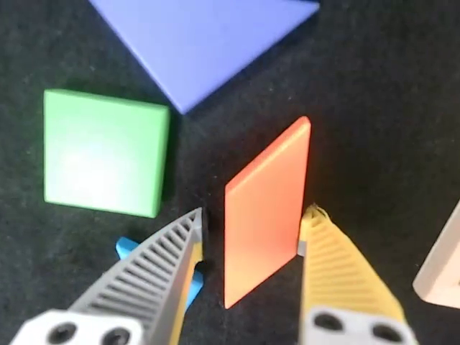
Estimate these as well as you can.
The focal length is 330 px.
**How much is the width of the green square? (in inches) Answer in a sentence.**
The physical width of the green square comes out to 1.4 inches.

**Could you work out the distance between the purple triangle @ x=198, y=43 and the green square @ x=104, y=152? (in inches) Answer in a sentence.**
From the purple triangle to the green square it is 1.6 inches.

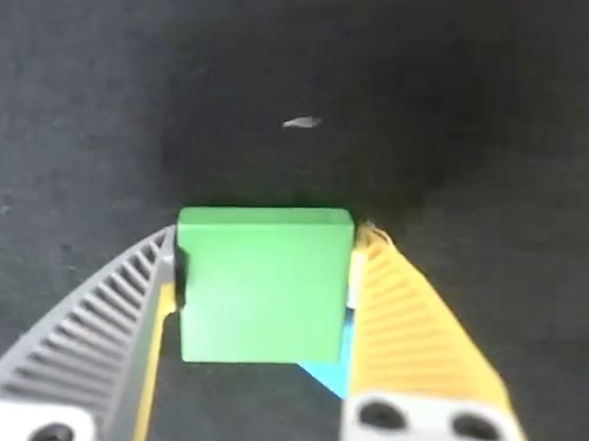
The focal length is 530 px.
**How much is the width of the green block? (in inches) Answer in a sentence.**
The physical width of the green block comes out to 1.4 inches.

